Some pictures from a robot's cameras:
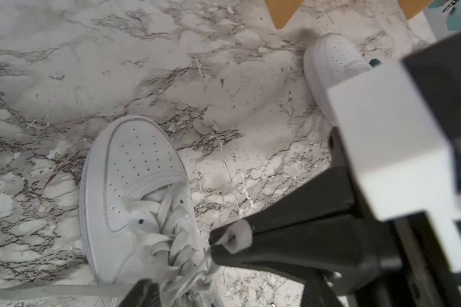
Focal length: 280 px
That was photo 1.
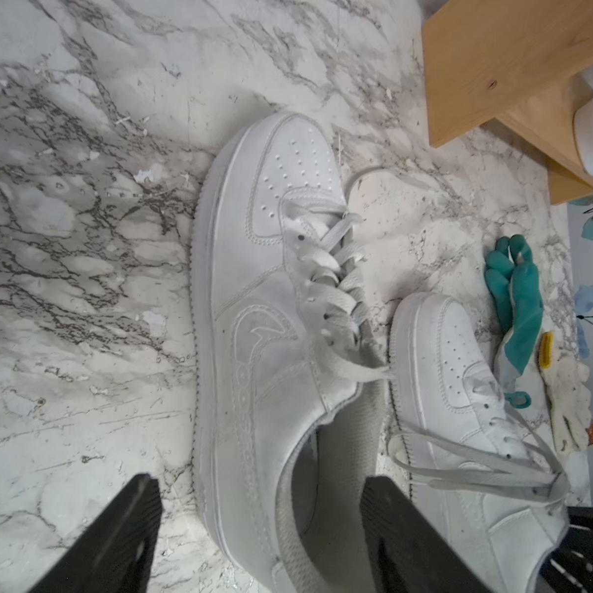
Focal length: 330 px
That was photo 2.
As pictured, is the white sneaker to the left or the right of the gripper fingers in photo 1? right
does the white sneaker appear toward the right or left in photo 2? right
